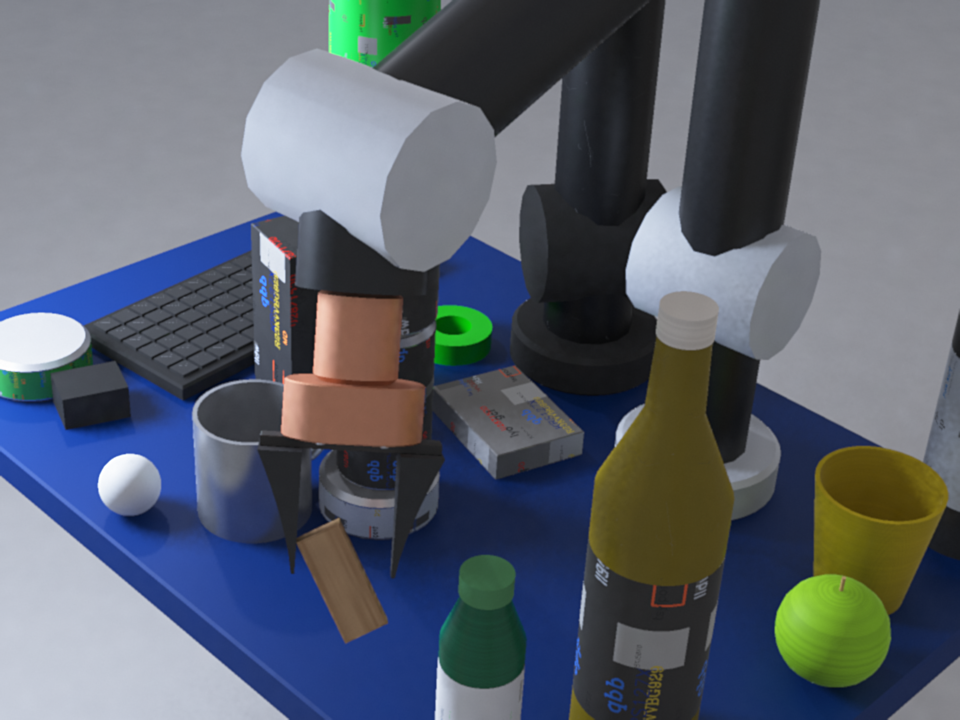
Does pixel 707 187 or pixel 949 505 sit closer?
pixel 707 187

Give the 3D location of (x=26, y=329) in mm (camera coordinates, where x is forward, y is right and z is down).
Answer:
(1265, -358, -24)

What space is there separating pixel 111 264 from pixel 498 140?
866 mm

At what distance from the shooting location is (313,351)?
118.1 centimetres

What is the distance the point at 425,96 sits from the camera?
815 millimetres

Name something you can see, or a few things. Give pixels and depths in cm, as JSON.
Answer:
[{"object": "mug", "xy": [238, 466], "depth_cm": 107.4}, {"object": "block", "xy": [90, 395], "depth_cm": 120.6}]

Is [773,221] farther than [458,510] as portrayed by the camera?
No

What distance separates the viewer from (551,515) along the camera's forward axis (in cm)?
115.2

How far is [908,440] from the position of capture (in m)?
2.343

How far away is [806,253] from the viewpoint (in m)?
1.082

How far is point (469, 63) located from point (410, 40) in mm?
39

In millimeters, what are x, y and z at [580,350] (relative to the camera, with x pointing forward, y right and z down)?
(1279, 80, -8)

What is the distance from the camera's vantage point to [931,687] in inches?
74.83

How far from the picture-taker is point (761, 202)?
1043 millimetres

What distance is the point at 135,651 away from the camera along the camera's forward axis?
1.886 meters

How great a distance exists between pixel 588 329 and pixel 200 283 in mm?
343

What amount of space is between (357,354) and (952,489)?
1.581ft

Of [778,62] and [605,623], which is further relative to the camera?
[778,62]
